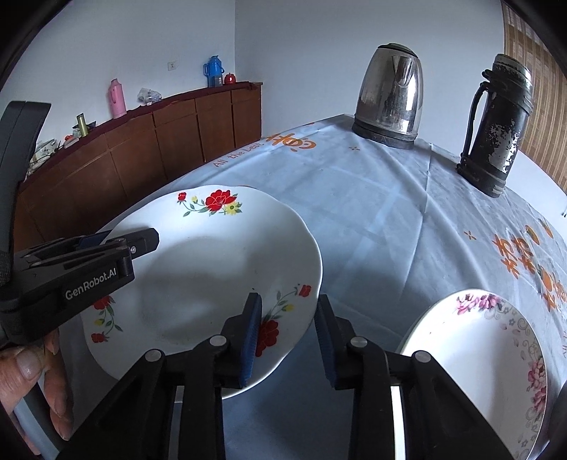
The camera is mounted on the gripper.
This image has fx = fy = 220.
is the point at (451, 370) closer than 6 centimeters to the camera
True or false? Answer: False.
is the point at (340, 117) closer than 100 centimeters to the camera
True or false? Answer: True.
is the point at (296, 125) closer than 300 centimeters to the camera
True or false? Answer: True.
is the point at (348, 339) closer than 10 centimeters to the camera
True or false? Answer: True.
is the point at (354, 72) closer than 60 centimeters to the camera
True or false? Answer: False.
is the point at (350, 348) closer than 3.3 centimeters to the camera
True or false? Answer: False.
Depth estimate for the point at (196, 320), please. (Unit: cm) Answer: Approx. 12.8 centimeters.
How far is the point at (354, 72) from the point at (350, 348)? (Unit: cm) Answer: Approx. 192.2 centimeters.
